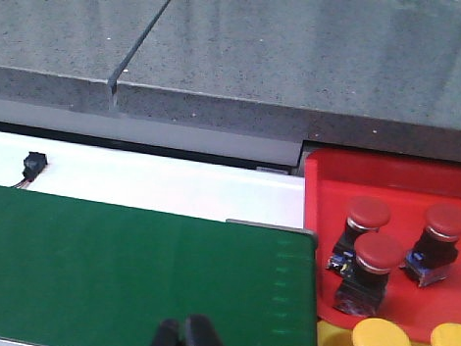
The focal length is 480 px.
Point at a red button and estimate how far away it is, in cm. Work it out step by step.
Pixel: (370, 213)
Endpoints: (348, 212), (389, 212)
Apparent span = 389 - 348 = 41 px
True span ≈ 3.5 cm
Distance = focal length · true span / apparent span = 480 · 3.5 / 41 = 41.0 cm
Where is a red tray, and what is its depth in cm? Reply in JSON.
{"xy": [411, 183], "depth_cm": 55.7}
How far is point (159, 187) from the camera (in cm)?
56.0
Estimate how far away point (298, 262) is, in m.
0.39
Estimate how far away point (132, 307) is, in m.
0.35
